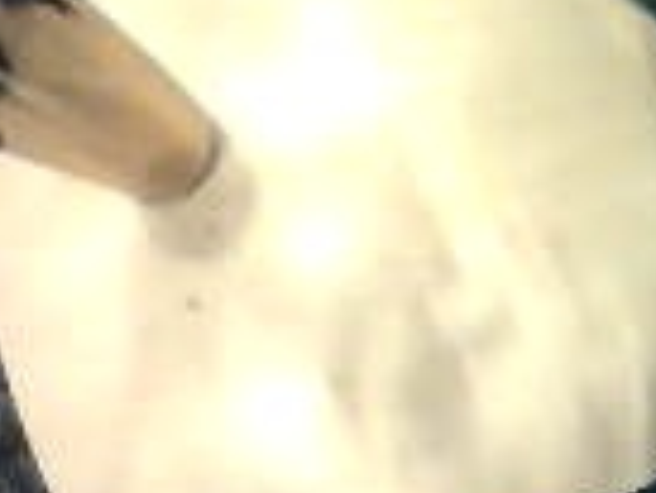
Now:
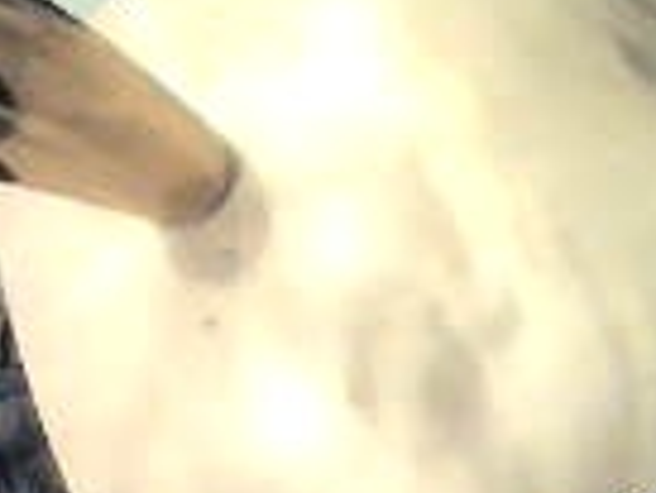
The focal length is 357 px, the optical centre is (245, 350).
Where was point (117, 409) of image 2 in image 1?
[99, 399]
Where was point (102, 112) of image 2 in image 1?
[93, 81]
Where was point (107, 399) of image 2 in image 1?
[89, 389]
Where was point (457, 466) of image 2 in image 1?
[448, 454]
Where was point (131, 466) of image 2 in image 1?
[113, 458]
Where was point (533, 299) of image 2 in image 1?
[523, 283]
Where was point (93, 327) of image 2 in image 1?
[75, 315]
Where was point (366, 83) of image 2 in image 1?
[356, 71]
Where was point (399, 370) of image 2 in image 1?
[389, 356]
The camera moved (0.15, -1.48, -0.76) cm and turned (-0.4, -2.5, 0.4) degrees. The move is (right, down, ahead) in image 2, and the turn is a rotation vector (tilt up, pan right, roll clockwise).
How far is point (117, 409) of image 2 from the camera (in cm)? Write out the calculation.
Same point in image 1: (99, 399)
Lens distortion: too large to triangulate
Estimated depth ~ 38.8 cm
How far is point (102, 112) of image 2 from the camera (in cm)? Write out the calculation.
Same point in image 1: (93, 81)
Lens distortion: too large to triangulate
Estimated depth ~ 16.0 cm
